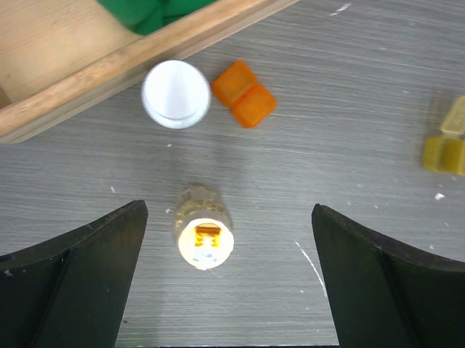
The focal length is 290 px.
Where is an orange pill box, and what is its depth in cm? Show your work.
Location: (237, 90)
Edges: (223, 72), (264, 118)
Apparent size = √((264 - 223)² + (118 - 72)²) = 62 px
True size ≈ 5.5 cm
Distance = focal length · true size / apparent size = 290 · 5.5 / 62 = 25.7 cm
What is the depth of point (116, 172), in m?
0.27
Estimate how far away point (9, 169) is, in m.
0.26
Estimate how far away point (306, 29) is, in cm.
28.4
